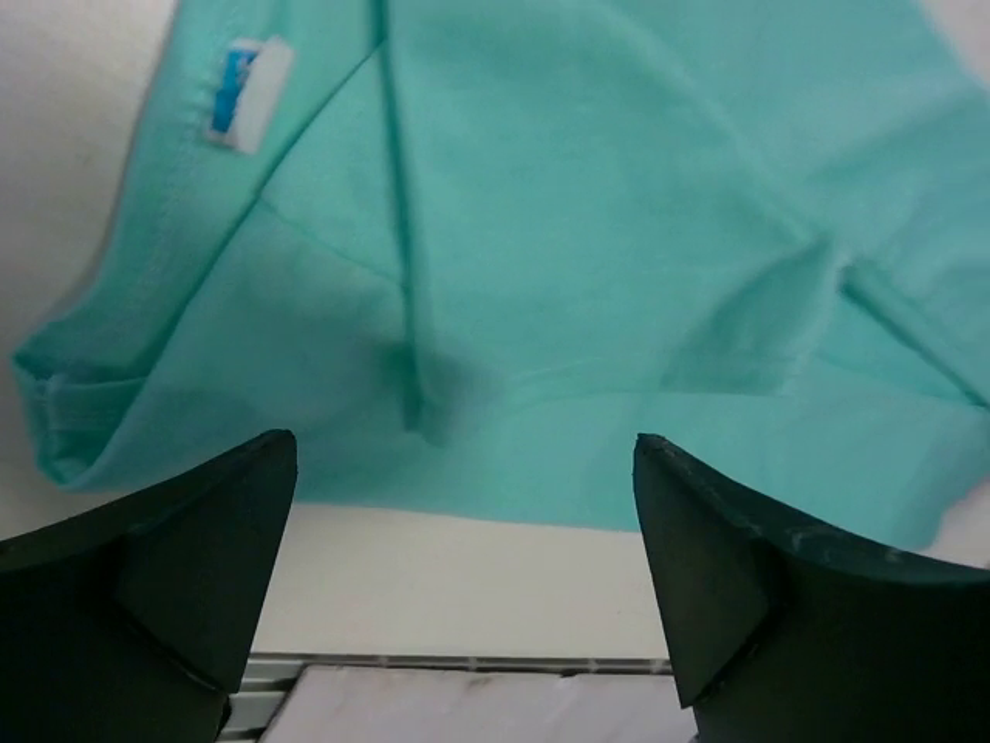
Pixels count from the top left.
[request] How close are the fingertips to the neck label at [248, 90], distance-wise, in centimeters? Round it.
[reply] 10 centimeters
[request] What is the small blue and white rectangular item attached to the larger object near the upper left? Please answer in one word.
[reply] Label
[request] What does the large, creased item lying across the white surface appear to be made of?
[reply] It appears to be made of soft fabric.
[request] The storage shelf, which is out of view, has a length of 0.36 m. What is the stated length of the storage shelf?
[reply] 0.36 m
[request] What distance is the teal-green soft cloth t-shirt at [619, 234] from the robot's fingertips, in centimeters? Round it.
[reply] 11 centimeters
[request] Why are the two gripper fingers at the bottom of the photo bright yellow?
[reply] The two gripper fingers are not bright yellow; they are black.
